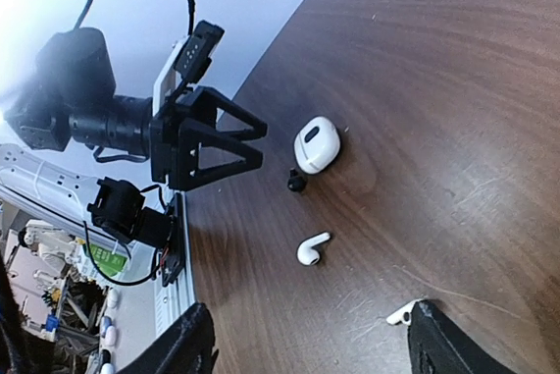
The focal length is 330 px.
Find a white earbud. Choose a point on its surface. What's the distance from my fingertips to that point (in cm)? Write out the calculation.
Where the fingertips would meet: pixel (311, 322), depth ≈ 9.2 cm
White earbud: pixel (308, 256), depth ≈ 25.0 cm
Ahead = object depth - fingertip depth = 25.0 - 9.2 = 15.8 cm
Right of the fingertips ≈ 0.0 cm
Down from the fingertips ≈ 3.3 cm
Distance = sqrt(ahead^2 + right^2 + down^2) = sqrt(15.8^2 + 0.0^2 + 3.3^2) = 16.1 cm
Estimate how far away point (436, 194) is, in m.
0.20
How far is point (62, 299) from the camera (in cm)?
257.5
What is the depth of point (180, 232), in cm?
51.0
